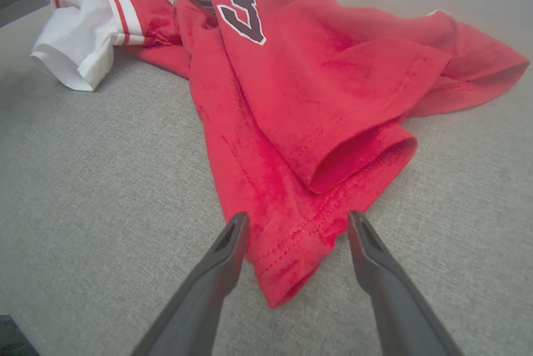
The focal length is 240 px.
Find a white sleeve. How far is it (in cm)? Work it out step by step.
Pixel: (71, 52)
Edges: (49, 19), (113, 59)
Size in the image = sqrt((113 - 49)^2 + (59 - 19)^2) = 75 px
Physical size ≈ 6.0 cm
Distance from the camera = focal length * physical size / size in the image = 240 * 6.0 / 75 = 19.2 cm
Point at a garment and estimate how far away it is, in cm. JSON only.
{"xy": [311, 72], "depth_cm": 14.9}
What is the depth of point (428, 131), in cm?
14.4
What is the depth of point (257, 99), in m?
0.146
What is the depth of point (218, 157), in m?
0.132
